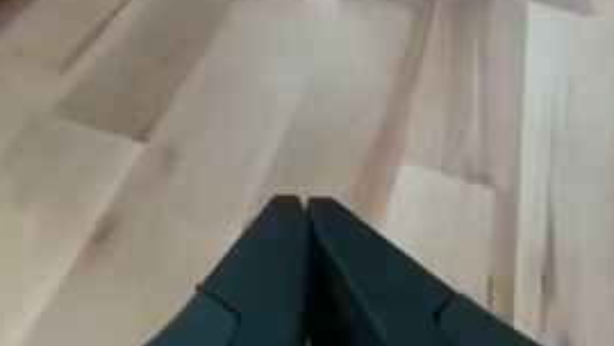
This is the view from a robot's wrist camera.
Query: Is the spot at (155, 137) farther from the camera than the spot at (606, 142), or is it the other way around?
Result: the spot at (606, 142)
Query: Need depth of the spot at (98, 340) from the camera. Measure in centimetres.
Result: about 20.6 cm
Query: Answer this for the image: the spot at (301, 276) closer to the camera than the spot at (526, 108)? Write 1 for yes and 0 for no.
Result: 1
